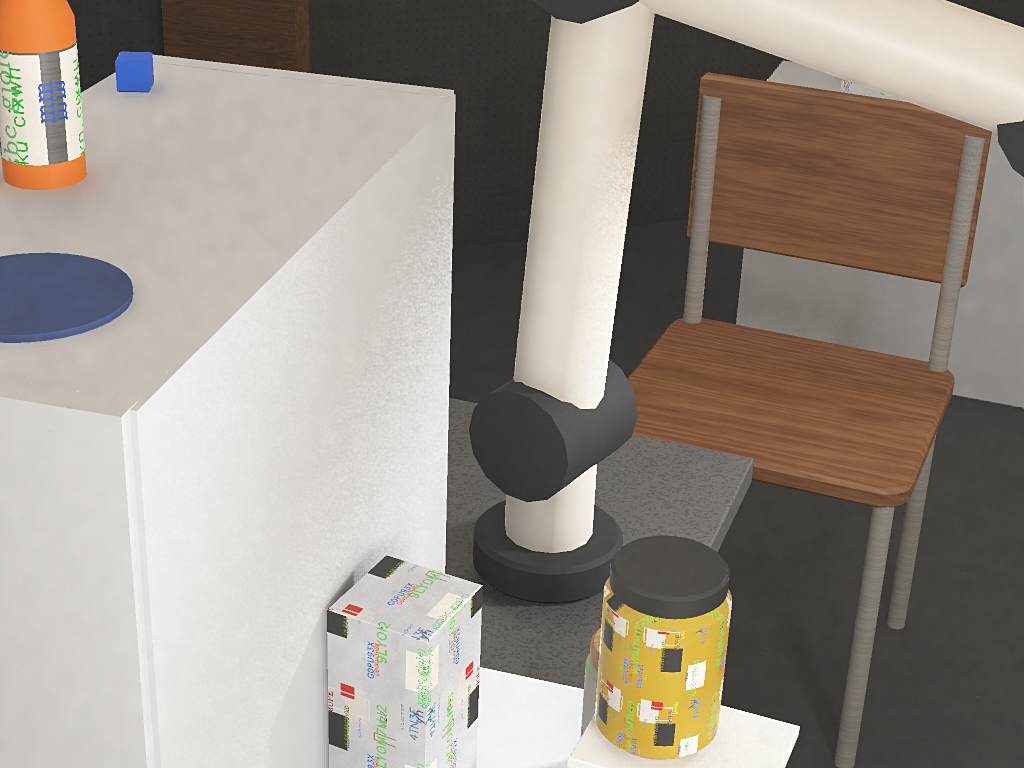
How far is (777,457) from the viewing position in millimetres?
2348

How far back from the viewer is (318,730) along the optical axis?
1106 mm

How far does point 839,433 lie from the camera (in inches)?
95.08

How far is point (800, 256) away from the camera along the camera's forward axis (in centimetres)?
261.9

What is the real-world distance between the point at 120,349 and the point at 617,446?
0.682 meters

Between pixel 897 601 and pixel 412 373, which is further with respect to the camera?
pixel 897 601

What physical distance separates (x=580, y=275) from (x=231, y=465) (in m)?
0.498

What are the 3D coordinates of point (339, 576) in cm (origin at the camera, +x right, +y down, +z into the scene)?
(-10.8, 12.1, 110.0)

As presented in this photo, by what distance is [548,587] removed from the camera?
4.714 feet

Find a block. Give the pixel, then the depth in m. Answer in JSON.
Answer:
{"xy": [134, 71], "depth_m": 1.165}

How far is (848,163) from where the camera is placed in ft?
8.306

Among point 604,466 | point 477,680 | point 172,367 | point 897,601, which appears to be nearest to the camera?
point 172,367

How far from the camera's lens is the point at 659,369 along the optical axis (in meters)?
2.572

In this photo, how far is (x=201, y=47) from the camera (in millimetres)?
3603

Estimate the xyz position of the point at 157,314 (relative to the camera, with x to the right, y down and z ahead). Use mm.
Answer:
(-174, -34, 863)

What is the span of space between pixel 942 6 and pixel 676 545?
46.0cm

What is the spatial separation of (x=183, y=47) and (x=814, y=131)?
5.216 ft

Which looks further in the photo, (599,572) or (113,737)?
(599,572)
